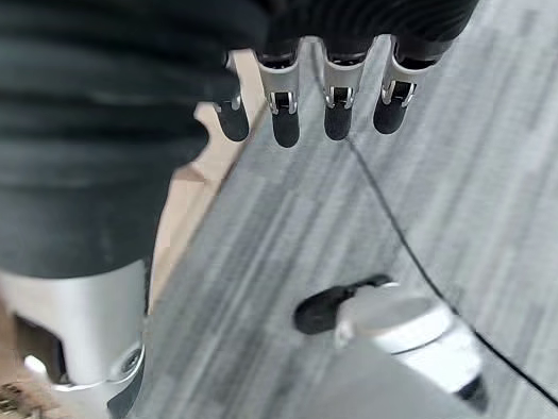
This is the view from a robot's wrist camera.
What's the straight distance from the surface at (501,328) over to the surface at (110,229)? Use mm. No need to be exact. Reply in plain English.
About 700 millimetres, straight-line.
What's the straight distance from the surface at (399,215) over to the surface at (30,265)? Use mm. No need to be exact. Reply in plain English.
About 636 millimetres, straight-line.
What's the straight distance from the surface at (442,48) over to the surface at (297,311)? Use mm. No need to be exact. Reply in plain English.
About 556 millimetres, straight-line.
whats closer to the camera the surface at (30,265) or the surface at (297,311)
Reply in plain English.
The surface at (30,265) is nearer the lens.
